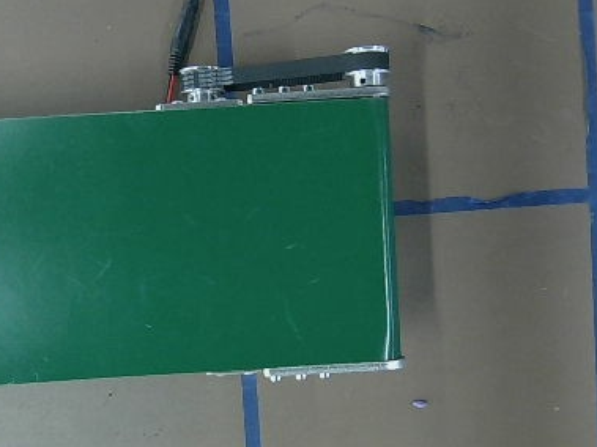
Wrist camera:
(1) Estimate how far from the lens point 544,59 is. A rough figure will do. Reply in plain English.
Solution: Estimated at 0.49 metres.
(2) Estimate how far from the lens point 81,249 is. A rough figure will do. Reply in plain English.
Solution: Estimated at 0.40 metres.
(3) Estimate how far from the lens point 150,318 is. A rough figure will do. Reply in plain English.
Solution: Estimated at 0.40 metres.
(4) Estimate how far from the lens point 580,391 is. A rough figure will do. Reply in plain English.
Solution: Estimated at 0.49 metres.
